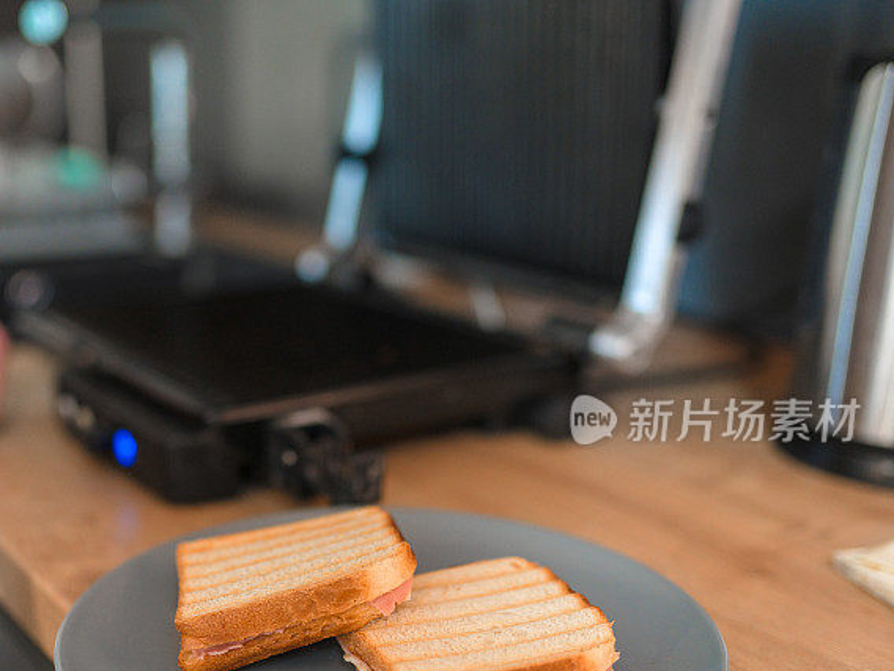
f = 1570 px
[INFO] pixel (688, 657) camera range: 0.651 m.
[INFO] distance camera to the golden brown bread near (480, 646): 0.641 m.
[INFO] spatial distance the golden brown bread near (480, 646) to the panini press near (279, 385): 0.317 m.
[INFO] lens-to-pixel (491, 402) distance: 1.004 m.
